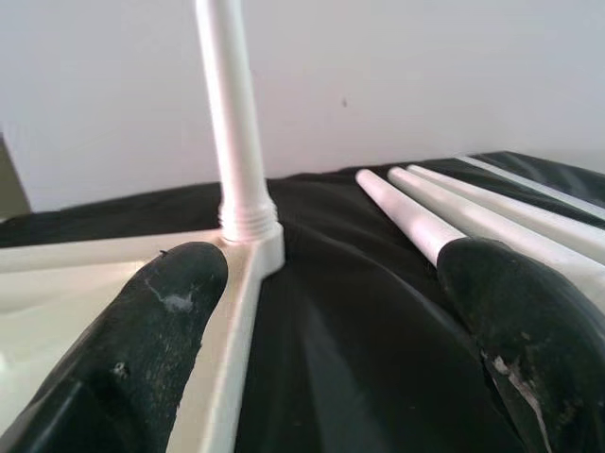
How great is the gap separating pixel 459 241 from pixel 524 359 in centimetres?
3.3

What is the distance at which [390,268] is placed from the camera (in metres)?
0.311

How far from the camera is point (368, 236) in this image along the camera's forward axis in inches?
14.58

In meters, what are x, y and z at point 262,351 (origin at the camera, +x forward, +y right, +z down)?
(0.229, -0.024, 0.079)

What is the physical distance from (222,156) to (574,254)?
0.853 feet

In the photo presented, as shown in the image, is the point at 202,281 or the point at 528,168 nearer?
the point at 202,281

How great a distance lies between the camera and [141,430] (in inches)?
2.40

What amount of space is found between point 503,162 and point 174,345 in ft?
1.760

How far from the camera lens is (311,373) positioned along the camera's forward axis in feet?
0.684

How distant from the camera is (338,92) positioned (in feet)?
2.023

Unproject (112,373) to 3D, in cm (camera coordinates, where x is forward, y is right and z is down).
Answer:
(5.6, -2.8, 2.3)

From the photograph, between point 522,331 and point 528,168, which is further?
point 528,168

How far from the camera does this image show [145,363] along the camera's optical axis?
0.202 feet

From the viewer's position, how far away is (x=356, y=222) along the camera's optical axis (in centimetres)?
42.4

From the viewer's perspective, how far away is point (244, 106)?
31.2cm

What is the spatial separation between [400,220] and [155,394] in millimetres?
319

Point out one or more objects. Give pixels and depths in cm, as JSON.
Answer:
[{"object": "standing leg", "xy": [232, 124], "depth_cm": 31.5}]

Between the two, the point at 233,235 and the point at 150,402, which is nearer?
the point at 150,402
